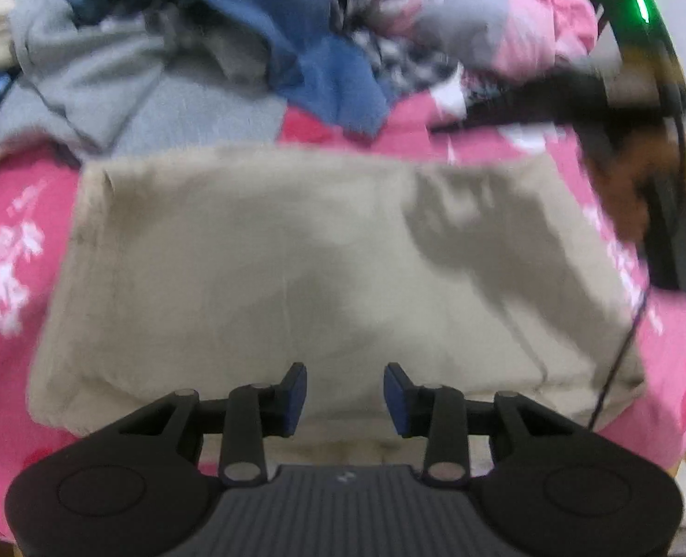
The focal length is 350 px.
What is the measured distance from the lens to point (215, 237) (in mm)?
208

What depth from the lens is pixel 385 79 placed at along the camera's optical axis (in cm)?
36.0

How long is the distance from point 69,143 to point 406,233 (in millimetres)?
304

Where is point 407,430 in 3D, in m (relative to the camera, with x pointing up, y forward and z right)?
(-0.044, 0.093, 0.019)

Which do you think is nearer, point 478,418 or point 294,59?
point 478,418

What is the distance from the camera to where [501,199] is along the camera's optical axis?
10.82 inches

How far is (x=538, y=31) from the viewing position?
357 millimetres

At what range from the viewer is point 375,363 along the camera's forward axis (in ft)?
0.656

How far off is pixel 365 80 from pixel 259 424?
0.350 m

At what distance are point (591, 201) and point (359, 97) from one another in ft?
0.999

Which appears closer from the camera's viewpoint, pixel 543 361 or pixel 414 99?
pixel 543 361

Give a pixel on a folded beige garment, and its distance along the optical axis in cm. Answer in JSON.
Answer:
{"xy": [296, 270], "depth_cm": 21.3}

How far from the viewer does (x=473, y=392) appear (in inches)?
7.99

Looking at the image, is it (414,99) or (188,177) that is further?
(414,99)

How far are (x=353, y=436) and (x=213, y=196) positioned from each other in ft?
0.570

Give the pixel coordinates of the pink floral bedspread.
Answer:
(8,233)

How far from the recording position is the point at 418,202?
0.859ft

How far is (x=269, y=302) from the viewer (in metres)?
0.203

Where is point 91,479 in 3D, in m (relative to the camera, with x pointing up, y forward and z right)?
(-0.040, 0.047, -0.051)
